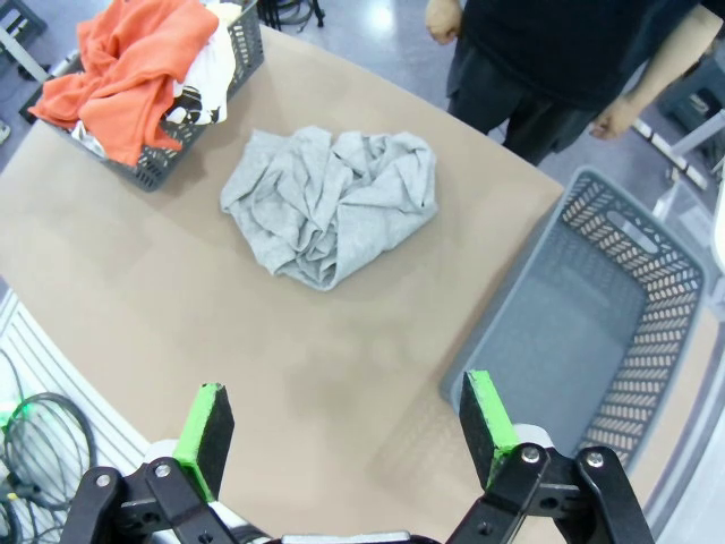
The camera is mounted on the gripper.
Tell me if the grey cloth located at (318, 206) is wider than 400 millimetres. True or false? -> False.
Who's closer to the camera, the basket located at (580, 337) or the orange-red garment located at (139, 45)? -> The orange-red garment.
